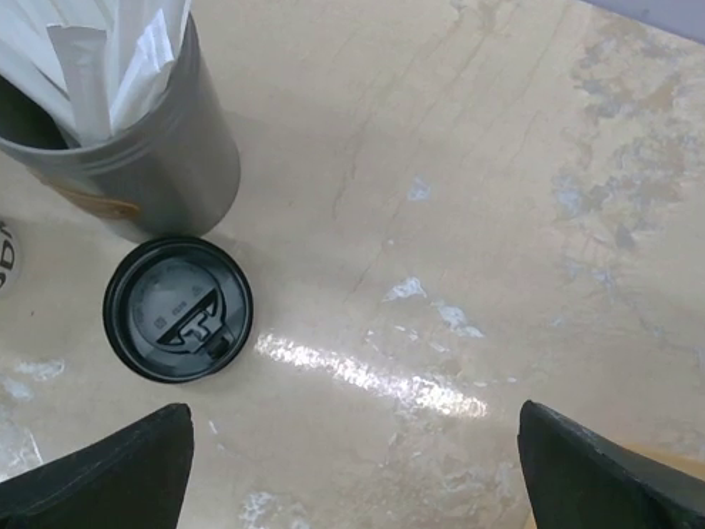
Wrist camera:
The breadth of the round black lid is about 3.7 inches.
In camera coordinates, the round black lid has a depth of 14.2 inches.
